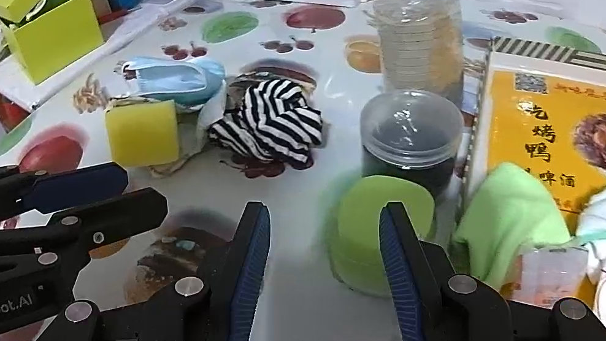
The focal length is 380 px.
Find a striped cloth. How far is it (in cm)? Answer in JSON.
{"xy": [273, 126], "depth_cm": 27.9}
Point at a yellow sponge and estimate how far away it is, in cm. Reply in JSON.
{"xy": [140, 131], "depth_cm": 27.4}
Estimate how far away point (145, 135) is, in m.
0.274
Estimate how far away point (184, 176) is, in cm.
30.1
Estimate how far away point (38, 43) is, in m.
0.452
